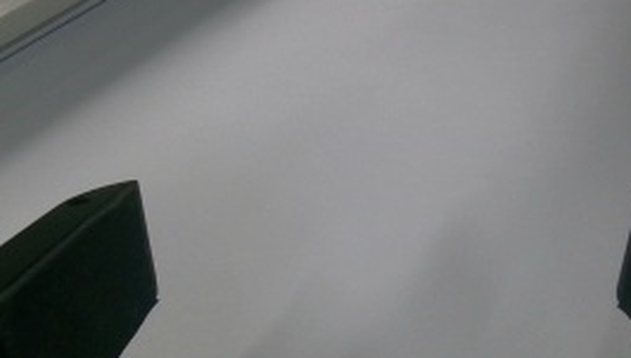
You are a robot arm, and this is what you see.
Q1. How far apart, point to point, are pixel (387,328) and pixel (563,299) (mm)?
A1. about 52mm

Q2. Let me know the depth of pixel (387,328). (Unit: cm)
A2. about 13.8cm

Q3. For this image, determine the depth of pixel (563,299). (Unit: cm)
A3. about 14.1cm

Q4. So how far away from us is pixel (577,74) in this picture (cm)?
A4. about 20.0cm

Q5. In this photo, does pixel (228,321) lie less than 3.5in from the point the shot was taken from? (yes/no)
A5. no

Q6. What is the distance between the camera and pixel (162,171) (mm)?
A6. about 172mm

